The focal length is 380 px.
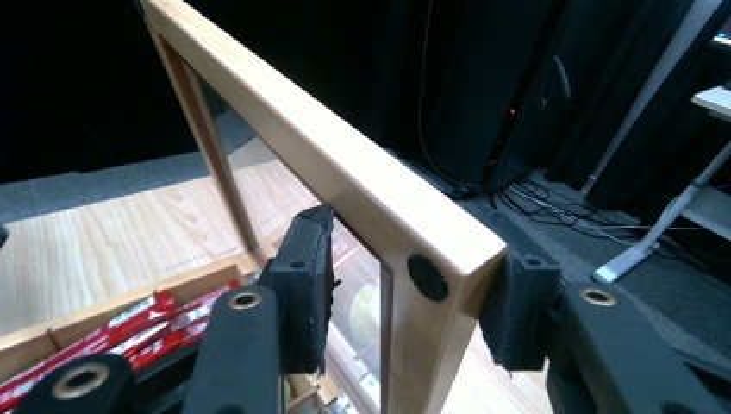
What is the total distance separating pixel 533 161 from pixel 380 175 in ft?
6.774

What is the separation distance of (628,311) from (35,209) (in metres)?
1.603

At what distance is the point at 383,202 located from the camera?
0.079m

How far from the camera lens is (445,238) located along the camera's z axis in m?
0.073

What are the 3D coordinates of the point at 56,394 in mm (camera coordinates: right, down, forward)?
(-41, 25, 50)

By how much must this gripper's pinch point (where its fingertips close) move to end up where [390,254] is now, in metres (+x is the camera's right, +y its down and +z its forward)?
(-0.003, 0.004, -0.027)

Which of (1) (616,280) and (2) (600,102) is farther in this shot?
(2) (600,102)

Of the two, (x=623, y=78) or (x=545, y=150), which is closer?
(x=623, y=78)

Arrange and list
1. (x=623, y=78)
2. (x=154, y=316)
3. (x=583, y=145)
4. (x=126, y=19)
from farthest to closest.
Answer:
(x=583, y=145), (x=623, y=78), (x=126, y=19), (x=154, y=316)

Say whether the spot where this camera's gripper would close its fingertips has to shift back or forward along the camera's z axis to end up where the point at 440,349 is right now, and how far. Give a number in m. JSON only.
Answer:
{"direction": "back", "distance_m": 0.026}

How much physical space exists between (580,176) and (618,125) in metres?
0.316

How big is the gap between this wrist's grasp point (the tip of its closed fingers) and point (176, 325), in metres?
0.265

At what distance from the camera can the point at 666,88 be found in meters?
1.546

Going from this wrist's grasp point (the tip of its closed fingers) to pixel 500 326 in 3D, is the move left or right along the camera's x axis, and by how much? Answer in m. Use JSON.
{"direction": "right", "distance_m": 0.018}

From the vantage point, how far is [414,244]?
2.95 inches

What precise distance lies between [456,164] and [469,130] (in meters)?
0.175

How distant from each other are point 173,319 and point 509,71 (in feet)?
4.586

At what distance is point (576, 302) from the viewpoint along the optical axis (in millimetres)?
64

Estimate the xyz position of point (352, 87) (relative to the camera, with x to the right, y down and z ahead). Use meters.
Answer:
(-0.051, -0.499, 1.563)

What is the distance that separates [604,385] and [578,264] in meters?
1.728

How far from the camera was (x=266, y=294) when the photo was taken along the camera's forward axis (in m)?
0.068

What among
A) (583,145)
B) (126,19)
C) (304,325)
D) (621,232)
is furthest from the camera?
(583,145)

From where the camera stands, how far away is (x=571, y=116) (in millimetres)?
1838

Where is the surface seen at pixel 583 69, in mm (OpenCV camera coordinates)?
(925, -580, 1574)

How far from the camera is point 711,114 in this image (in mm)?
1452

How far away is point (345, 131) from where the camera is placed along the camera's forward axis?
99 millimetres

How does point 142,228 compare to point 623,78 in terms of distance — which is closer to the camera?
point 142,228
